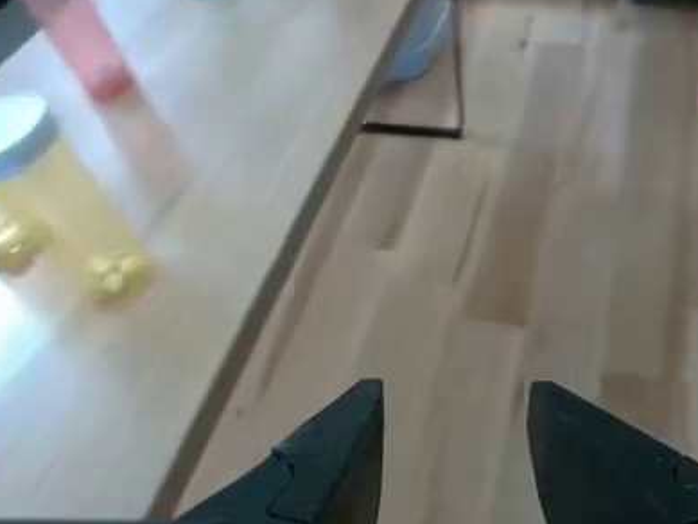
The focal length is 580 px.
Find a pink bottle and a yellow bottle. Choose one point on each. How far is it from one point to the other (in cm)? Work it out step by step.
Pink bottle: pixel (72, 26), depth ~ 23.5 cm
Yellow bottle: pixel (4, 149), depth ~ 13.9 cm
Offset across the image ~ 8.7 cm
Depth offset = 23.5 - 13.9 = 9.6 cm
Total distance = sqrt(offset across the image**2 + depth offset**2) = sqrt(8.7**2 + 9.6**2) = 13.0 cm
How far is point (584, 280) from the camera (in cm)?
34.6
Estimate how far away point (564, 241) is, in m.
0.365
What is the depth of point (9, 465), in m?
0.150
